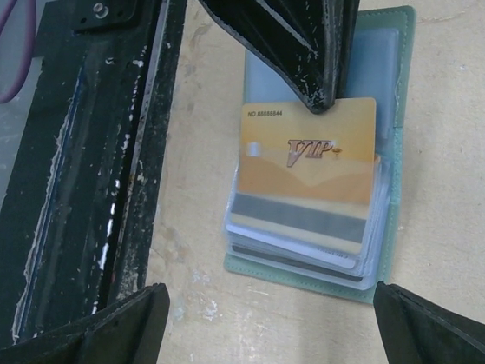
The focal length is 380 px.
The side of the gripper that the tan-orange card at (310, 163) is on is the right.
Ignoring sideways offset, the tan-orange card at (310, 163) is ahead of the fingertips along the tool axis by 9 cm.
